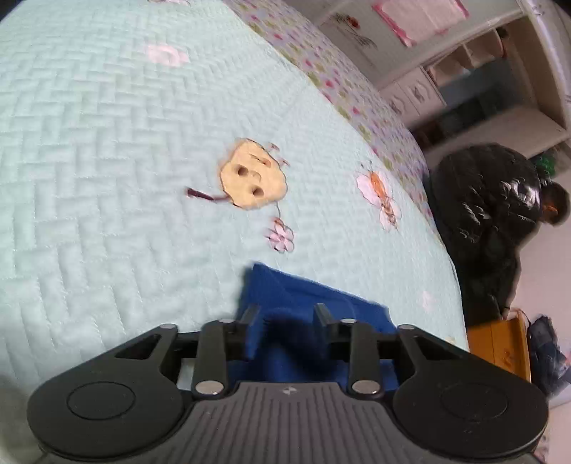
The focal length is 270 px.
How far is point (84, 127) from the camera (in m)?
0.137
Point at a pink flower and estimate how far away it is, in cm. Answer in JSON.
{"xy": [282, 236], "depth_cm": 26.0}
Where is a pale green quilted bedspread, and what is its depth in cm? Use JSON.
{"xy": [107, 150], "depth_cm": 15.0}
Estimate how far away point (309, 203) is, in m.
0.321
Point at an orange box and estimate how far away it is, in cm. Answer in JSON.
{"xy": [500, 343], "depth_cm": 91.9}
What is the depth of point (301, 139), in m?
0.375
